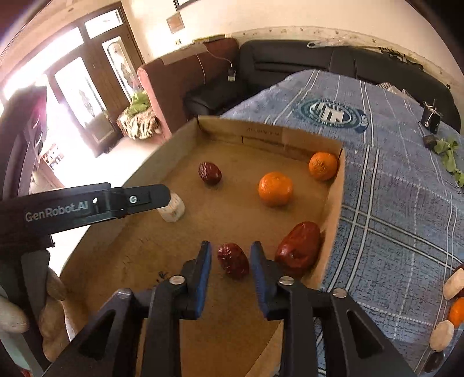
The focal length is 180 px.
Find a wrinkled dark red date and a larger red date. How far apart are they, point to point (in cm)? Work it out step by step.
Wrinkled dark red date: at (233, 259), depth ≈ 12.8 cm
Larger red date: at (299, 249), depth ≈ 11.6 cm
Gap across the image ≈ 4.7 cm
Depth gap = 12.8 - 11.6 = 1.2 cm
Total distance = sqrt(gap across the image^2 + depth gap^2) = sqrt(4.7^2 + 1.2^2) = 4.9 cm
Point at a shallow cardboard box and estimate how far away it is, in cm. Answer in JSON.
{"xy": [333, 214], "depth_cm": 12.3}
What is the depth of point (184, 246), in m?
0.16
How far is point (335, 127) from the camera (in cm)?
23.8
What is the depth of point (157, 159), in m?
0.21
